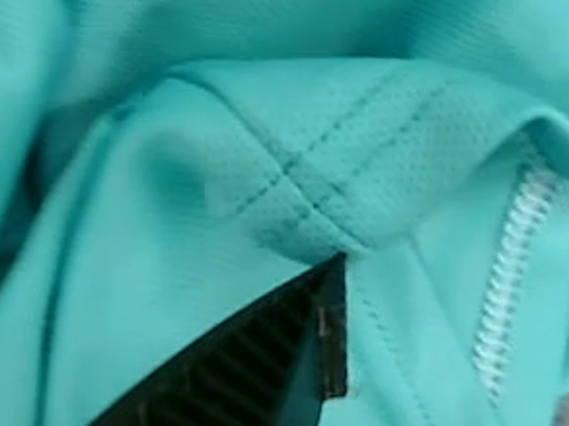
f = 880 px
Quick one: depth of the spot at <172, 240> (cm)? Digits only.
14.1
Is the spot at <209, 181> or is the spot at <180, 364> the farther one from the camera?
spot at <209, 181>
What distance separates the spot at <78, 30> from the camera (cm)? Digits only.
13.5
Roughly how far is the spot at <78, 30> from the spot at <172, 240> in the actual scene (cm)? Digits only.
3.5
